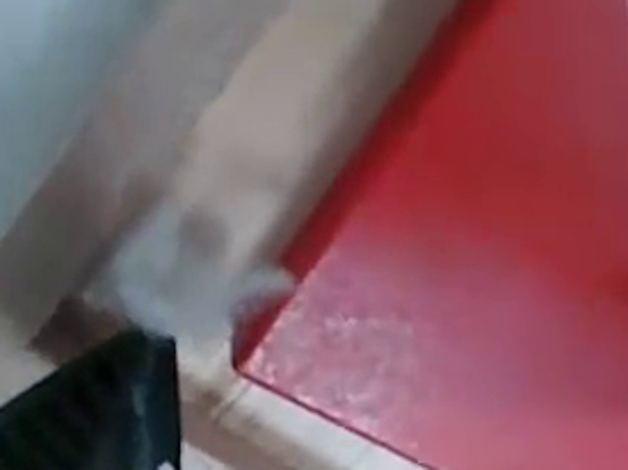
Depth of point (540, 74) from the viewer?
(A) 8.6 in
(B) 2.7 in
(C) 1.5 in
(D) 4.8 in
D
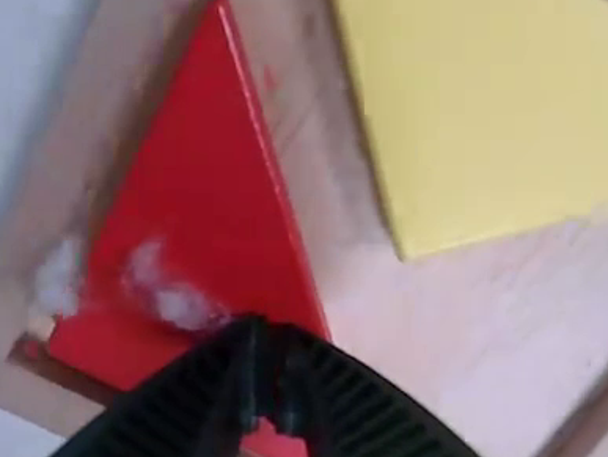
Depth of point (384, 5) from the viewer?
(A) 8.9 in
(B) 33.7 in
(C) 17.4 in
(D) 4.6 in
D
